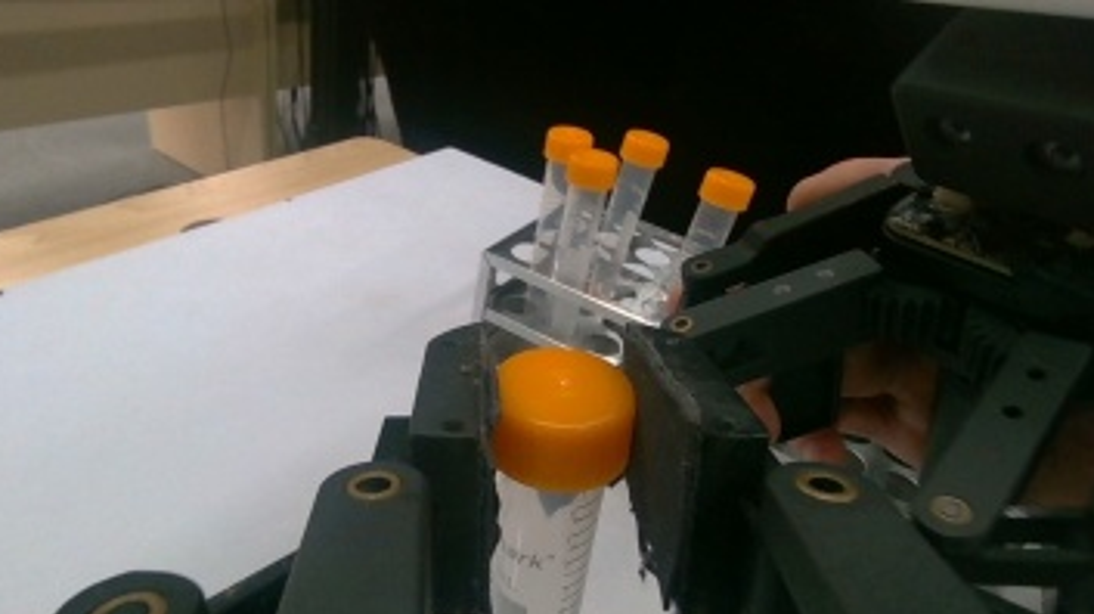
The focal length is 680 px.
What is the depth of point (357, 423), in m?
0.320
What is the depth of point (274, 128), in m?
1.775
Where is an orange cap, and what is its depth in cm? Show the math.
Location: (565, 420)
Edges: (557, 492), (569, 349)
Size in the image = √((569 - 557)² + (492 - 349)²) = 144 px
Physical size ≈ 1.9 cm
Depth = focal length · physical size / size in the image = 680 · 1.9 / 144 = 9.0 cm
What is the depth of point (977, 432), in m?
0.112
